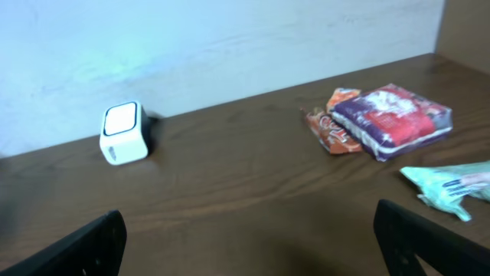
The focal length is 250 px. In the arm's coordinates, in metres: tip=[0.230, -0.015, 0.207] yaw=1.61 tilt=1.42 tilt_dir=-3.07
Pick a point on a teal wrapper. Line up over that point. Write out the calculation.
Teal wrapper: pixel (452, 188)
Spot straight below the gripper: below the image
Gap right in the image ~ 0.211 m
Gap up in the image ~ 0.147 m
Image right, in the arm's axes = (cos(yaw), sin(yaw)) = (cos(1.61), sin(1.61)) = (-0.039, 0.999)
Image up, in the arm's axes = (-sin(yaw), cos(yaw)) = (-0.999, -0.039)
Move = gap right * image right + gap up * image up = 0.211 * (-0.039, 0.999) + 0.147 * (-0.999, -0.039) = (-0.155, 0.205) m
New position = tip + move = (0.230, -0.015) + (-0.155, 0.205) = (0.075, 0.190) m
Distance to move = sqrt((-0.155)**2 + 0.205**2) = 0.257 m
Lined up already (within 0.02 m)? 0.257 >= 0.02, so no
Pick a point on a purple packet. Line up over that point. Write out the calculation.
Purple packet: pixel (398, 111)
Spot straight below the gripper: below the image
Gap right in the image ~ 0.214 m
Gap up in the image ~ 0.283 m
Image right, in the arm's axes = (cos(yaw), sin(yaw)) = (cos(1.61), sin(1.61)) = (-0.039, 0.999)
Image up, in the arm's axes = (-sin(yaw), cos(yaw)) = (-0.999, -0.039)
Move = gap right * image right + gap up * image up = 0.214 * (-0.039, 0.999) + 0.283 * (-0.999, -0.039) = (-0.291, 0.203) m
New position = tip + move = (0.230, -0.015) + (-0.291, 0.203) = (-0.061, 0.188) m
Distance to move = sqrt((-0.291)**2 + 0.203**2) = 0.355 m
Lined up already (within 0.02 m)? 0.355 >= 0.02, so no
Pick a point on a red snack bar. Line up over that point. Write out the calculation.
Red snack bar: pixel (332, 131)
Spot straight below the gripper: below the image
Gap right in the image ~ 0.119 m
Gap up in the image ~ 0.301 m
Image right, in the arm's axes = (cos(yaw), sin(yaw)) = (cos(1.61), sin(1.61)) = (-0.039, 0.999)
Image up, in the arm's axes = (-sin(yaw), cos(yaw)) = (-0.999, -0.039)
Move = gap right * image right + gap up * image up = 0.119 * (-0.039, 0.999) + 0.301 * (-0.999, -0.039) = (-0.305, 0.107) m
New position = tip + move = (0.230, -0.015) + (-0.305, 0.107) = (-0.075, 0.092) m
Distance to move = sqrt((-0.305)**2 + 0.107**2) = 0.323 m
Lined up already (within 0.02 m)? 0.323 >= 0.02, so no
